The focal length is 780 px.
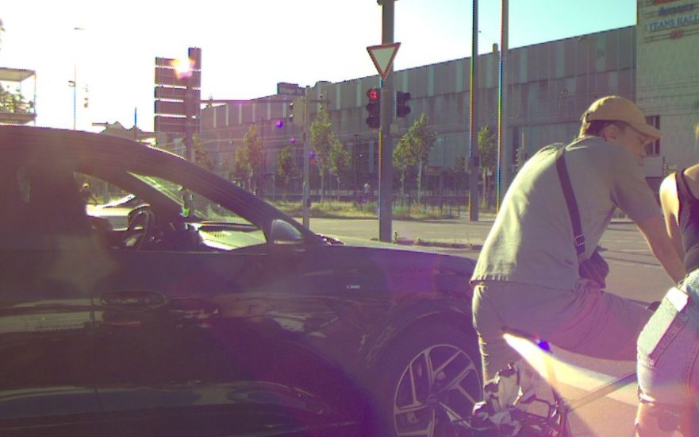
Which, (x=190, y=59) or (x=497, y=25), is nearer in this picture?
(x=497, y=25)

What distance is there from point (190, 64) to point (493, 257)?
32010 millimetres

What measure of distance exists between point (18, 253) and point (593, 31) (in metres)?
80.7

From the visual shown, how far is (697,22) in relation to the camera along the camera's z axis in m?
68.2

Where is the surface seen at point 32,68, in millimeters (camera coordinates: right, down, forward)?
(-19265, -8795, 47194)

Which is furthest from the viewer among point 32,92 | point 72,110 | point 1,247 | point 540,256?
point 32,92

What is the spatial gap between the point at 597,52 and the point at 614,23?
3.16m

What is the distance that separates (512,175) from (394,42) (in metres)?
13.8

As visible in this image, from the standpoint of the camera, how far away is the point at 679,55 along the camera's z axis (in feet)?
228

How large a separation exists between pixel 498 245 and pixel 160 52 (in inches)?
1252

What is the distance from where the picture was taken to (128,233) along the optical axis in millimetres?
4503

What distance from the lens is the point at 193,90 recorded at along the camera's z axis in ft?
108

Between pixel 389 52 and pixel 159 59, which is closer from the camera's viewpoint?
pixel 389 52

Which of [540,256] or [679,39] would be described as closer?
[540,256]

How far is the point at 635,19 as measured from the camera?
7314 centimetres

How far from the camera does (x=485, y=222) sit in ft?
8.50

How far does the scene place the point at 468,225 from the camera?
250 cm

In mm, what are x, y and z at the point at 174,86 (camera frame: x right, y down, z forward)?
(-7422, -5362, 32762)

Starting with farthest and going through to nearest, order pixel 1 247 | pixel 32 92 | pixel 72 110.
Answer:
pixel 32 92
pixel 72 110
pixel 1 247

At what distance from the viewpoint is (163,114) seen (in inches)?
1284

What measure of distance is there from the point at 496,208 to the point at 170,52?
3169 cm

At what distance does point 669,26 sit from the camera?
7022cm

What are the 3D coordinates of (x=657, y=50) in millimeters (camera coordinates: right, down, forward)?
(28372, -14916, 71478)
